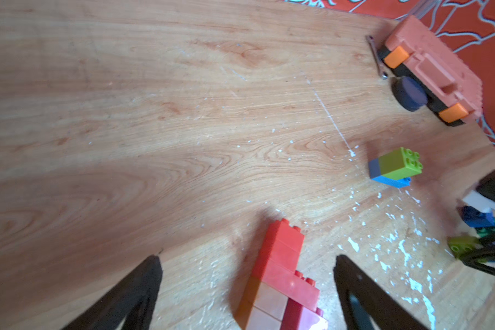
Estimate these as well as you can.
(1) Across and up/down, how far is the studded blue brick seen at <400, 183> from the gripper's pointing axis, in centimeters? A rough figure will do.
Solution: right by 26 cm / down by 8 cm
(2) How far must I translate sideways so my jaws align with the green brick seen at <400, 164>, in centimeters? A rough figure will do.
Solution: right by 23 cm
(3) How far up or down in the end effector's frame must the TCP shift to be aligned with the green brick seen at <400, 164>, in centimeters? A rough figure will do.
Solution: down by 4 cm
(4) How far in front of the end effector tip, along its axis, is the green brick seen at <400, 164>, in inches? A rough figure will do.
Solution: about 7 in
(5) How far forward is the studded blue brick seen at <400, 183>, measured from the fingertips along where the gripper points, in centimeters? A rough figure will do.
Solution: about 19 cm
